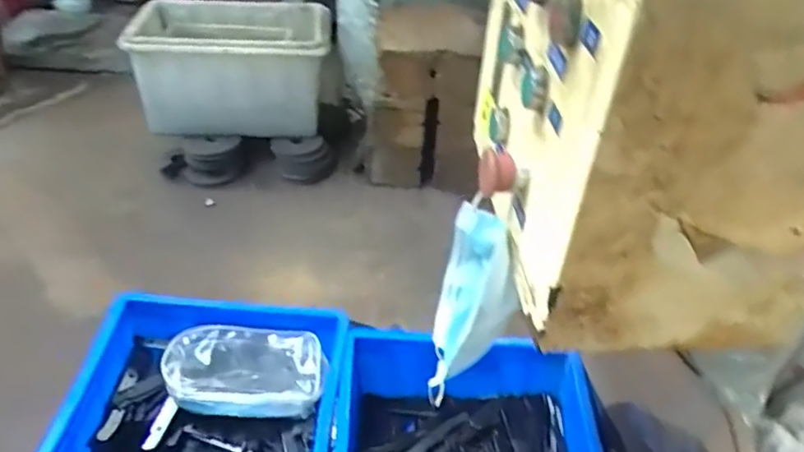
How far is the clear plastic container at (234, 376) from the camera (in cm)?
78.8
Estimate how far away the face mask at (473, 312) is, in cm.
54.1
